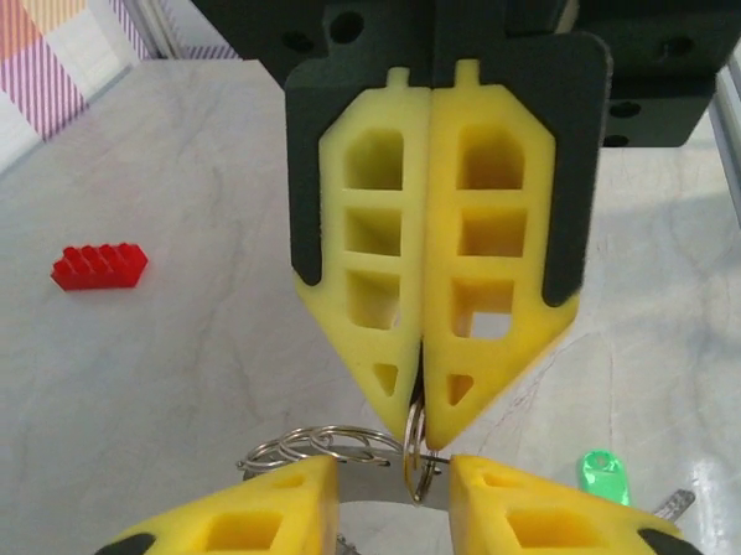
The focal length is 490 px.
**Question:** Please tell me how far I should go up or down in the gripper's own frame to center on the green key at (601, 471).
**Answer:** 118mm down.

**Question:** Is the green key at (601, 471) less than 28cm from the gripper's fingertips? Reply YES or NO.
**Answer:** YES.

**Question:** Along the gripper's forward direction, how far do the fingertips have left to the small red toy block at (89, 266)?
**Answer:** 292mm.

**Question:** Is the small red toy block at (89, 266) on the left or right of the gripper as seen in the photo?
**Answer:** Left.

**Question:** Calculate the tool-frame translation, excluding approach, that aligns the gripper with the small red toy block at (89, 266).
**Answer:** 240mm to the left, then 74mm down.

